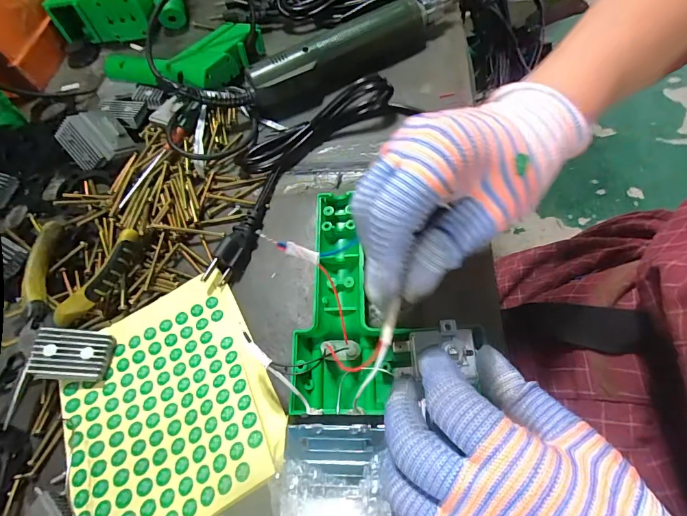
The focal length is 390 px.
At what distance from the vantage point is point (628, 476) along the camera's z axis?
15.8 centimetres

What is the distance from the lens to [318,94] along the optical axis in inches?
15.09

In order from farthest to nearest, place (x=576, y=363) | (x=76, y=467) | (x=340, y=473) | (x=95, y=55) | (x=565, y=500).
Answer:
(x=95, y=55), (x=576, y=363), (x=76, y=467), (x=340, y=473), (x=565, y=500)

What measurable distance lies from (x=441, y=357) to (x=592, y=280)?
19.3 cm

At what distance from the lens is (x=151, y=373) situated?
0.880ft

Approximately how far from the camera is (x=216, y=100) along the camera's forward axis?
36.5cm

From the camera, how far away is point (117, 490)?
0.749ft

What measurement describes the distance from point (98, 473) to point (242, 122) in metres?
0.317

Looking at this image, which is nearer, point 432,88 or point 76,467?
point 76,467

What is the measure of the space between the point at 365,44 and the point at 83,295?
332mm

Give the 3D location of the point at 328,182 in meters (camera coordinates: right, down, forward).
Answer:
(-0.013, -0.066, 0.335)

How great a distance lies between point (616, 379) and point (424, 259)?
18.6cm

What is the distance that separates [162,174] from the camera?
0.353 metres

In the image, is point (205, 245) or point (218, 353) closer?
point (218, 353)

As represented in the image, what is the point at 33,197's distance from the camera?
38.0 centimetres

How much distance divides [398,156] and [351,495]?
0.572 ft

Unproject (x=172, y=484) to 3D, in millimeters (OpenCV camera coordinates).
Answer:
(-100, 132, 225)

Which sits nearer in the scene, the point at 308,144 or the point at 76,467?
the point at 76,467

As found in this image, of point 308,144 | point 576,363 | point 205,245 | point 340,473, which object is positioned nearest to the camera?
point 340,473

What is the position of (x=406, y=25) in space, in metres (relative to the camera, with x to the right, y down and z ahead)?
(0.063, -0.232, 0.385)

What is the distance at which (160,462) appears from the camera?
234mm

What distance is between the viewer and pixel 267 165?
338mm

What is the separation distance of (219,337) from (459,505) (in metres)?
0.182
